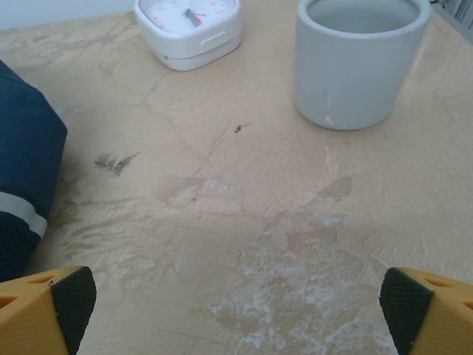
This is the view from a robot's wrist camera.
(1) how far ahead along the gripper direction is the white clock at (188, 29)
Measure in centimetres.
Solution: 21.3
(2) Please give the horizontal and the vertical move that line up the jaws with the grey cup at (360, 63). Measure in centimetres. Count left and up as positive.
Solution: [-6.9, 5.9]
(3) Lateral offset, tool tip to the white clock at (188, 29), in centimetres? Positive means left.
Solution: 4.4
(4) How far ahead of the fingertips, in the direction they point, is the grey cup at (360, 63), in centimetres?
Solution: 10.8
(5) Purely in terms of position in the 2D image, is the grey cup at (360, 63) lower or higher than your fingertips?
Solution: higher
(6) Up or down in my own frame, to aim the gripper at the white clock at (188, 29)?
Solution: up
